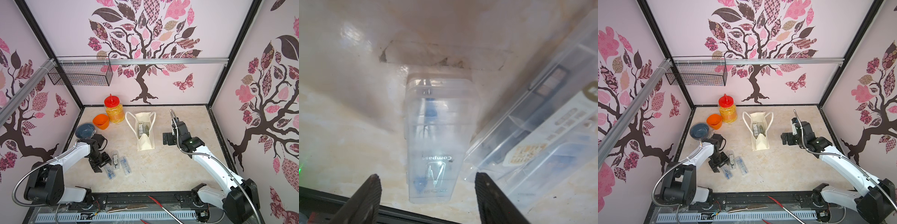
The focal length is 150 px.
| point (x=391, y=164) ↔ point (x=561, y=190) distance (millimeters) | 211 |
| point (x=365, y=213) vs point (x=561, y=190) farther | point (x=561, y=190) |
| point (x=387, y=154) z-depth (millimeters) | 124 |
